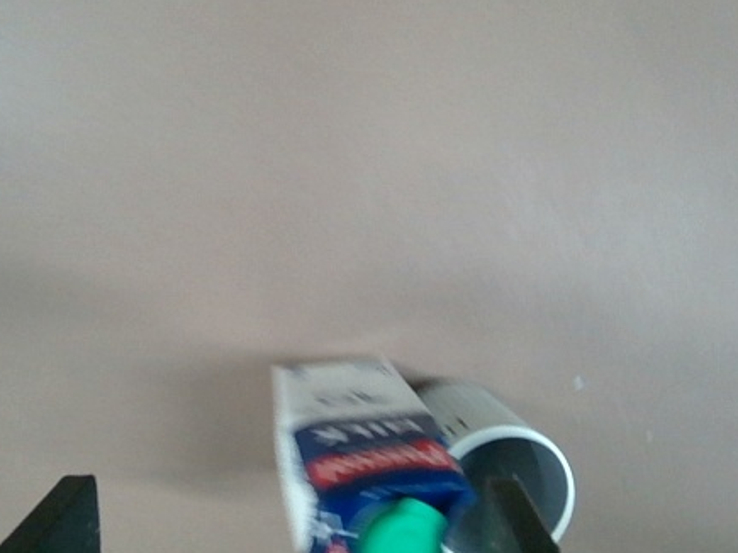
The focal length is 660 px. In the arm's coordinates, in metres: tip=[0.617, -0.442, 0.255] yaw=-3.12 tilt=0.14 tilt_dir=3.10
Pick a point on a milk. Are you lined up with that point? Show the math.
Milk: pixel (377, 535)
Going straight down, the gripper lands at: (261, 329)
Error right in the image ≈ 0.035 m
Error up in the image ≈ -0.043 m
Image right, in the arm's axes = (cos(yaw), sin(yaw)) = (cos(-3.12), sin(-3.12)) = (-1.000, -0.022)
Image up, in the arm's axes = (-sin(yaw), cos(yaw)) = (0.022, -1.000)
Move = error right × image right + error up × image up = 0.035 × (-1.000, -0.022) + (-0.043) × (0.022, -1.000) = (-0.036, 0.042) m
Goal = tip + move = (0.617, -0.442) + (-0.036, 0.042) = (0.581, -0.400) m
Length of the move = √((-0.036)² + 0.042²) = 0.055 m
Lined up (within 0.02 m)? 0.055 ≥ 0.02, so no
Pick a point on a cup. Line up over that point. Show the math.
Cup: pixel (513, 463)
Going straight down, the gripper lands at: (261, 329)
Error right in the image ≈ 0.148 m
Error up in the image ≈ -0.082 m
Image right, in the arm's axes = (cos(yaw), sin(yaw)) = (cos(-3.12), sin(-3.12)) = (-1.000, -0.022)
Image up, in the arm's axes = (-sin(yaw), cos(yaw)) = (0.022, -1.000)
Move = error right × image right + error up × image up = 0.148 × (-1.000, -0.022) + (-0.082) × (0.022, -1.000) = (-0.150, 0.079) m
Goal = tip + move = (0.617, -0.442) + (-0.150, 0.079) = (0.467, -0.363) m
Length of the move = √((-0.150)² + 0.079²) = 0.170 m
Lined up before the move (within 0.02 m)? 0.170 ≥ 0.02, so no
